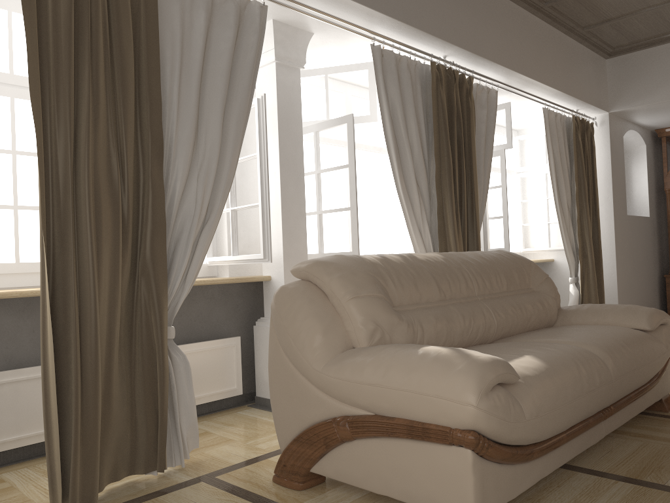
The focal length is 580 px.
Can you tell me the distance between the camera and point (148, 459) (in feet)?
7.83

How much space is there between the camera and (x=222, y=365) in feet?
11.2

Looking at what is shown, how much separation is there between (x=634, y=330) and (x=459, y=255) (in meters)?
0.94

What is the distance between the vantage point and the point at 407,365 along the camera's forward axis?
1.89 meters

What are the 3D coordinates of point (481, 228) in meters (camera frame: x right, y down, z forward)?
(1.22, -0.19, 4.80)

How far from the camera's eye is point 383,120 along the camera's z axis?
3.65 m

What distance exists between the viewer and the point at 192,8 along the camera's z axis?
2.67 metres

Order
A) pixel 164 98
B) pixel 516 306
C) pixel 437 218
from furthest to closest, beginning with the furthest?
pixel 437 218
pixel 516 306
pixel 164 98

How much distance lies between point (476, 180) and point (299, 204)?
1413mm

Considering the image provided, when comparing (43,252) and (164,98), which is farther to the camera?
(164,98)

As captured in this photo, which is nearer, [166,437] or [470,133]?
[166,437]

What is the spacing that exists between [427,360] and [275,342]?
2.43ft

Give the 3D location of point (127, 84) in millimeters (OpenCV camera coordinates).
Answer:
(-837, -671, 2338)

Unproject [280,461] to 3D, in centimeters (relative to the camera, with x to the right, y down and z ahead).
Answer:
(-22, 83, 228)

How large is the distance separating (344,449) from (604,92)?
5.32 m

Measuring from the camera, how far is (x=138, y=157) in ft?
8.03

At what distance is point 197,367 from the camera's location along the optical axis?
3.30 metres

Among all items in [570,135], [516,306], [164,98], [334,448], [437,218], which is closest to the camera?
[334,448]

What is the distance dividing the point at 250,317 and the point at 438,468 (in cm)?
213

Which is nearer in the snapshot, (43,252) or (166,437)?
(43,252)

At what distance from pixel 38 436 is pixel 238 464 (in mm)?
959

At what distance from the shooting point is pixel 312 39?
12.2ft

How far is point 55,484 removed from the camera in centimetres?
212
